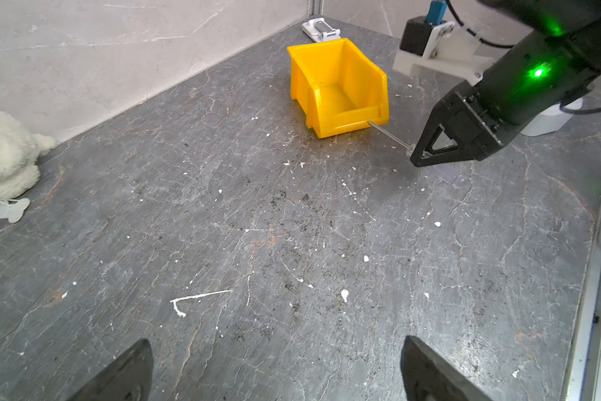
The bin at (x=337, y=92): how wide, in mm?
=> 183 millimeters
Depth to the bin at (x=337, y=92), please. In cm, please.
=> 49.8 centimeters
